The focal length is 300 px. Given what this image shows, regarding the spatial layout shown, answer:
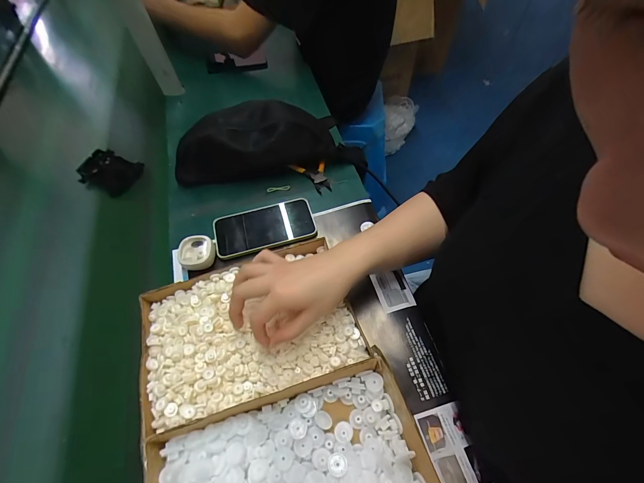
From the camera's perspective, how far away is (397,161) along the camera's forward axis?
1.53 metres

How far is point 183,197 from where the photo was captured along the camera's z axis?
0.53 m

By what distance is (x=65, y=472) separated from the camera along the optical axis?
33.7 cm

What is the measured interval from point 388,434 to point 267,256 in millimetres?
244

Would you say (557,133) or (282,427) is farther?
(282,427)

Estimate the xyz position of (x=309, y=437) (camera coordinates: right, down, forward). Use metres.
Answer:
(-0.014, 0.221, 0.336)

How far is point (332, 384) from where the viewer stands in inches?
14.04

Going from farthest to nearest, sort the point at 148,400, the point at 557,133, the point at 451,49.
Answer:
the point at 451,49
the point at 148,400
the point at 557,133

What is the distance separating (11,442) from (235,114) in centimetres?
71.4

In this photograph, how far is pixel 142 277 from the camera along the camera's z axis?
2.206ft

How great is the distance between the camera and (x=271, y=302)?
32.0 cm

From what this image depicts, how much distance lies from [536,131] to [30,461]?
0.92m

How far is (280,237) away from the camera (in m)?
0.47

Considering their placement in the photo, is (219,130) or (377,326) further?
(219,130)

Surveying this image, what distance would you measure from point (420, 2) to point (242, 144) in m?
1.10

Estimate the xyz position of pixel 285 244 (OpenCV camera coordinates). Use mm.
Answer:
(-58, 4, 471)

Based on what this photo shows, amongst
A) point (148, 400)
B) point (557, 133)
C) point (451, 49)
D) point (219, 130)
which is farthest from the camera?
point (451, 49)

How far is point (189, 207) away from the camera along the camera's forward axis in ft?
1.72

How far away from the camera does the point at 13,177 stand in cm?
65.5

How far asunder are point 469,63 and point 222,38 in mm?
1318

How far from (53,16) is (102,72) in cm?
50.5

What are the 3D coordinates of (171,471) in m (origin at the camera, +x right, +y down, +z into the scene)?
(-0.152, 0.233, 0.302)
